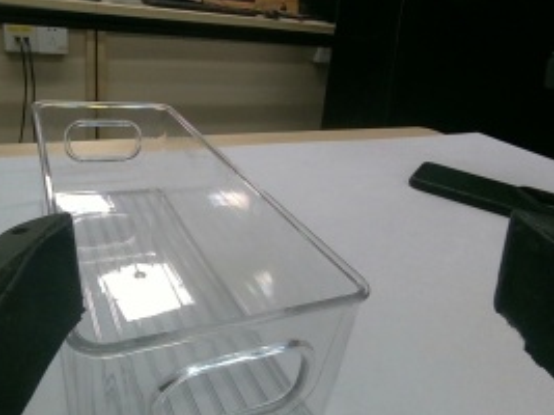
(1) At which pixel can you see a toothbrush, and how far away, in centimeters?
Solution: I can't tell, because I don't see any toothbrush.
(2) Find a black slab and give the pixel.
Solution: [496, 194]
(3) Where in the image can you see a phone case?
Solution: I can't find the phone case in this picture.
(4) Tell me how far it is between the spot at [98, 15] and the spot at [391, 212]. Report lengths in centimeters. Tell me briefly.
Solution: distance from the spot at [98, 15] to the spot at [391, 212] is roughly 94.4 cm
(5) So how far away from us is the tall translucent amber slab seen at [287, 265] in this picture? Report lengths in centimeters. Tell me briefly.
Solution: I can't spot any tall translucent amber slab.
